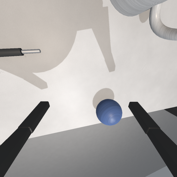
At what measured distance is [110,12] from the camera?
0.098 m

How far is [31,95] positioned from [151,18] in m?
0.175

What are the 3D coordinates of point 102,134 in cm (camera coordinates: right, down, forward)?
(21.8, 71.3, 124.1)

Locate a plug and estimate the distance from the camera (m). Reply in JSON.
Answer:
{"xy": [17, 51], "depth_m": 0.082}

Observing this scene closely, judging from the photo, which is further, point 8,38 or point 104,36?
point 104,36

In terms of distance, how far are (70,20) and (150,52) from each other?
138mm

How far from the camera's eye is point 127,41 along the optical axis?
11.9 cm

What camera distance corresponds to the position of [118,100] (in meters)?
0.162

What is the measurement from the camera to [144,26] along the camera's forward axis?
0.117 meters

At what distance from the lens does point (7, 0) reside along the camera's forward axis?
7.1 centimetres

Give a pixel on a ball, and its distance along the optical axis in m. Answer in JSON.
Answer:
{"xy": [109, 112], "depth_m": 0.115}

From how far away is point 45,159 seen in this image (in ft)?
3.574

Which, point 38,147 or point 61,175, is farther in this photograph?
point 61,175

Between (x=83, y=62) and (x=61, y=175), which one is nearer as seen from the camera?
(x=83, y=62)

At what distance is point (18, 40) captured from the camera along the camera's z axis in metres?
0.084

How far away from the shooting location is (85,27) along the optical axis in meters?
0.096

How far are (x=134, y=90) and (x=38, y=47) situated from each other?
6.92 inches

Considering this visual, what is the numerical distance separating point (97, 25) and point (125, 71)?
0.267 feet

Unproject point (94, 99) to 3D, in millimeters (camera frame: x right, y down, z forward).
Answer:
(11, 20, 144)
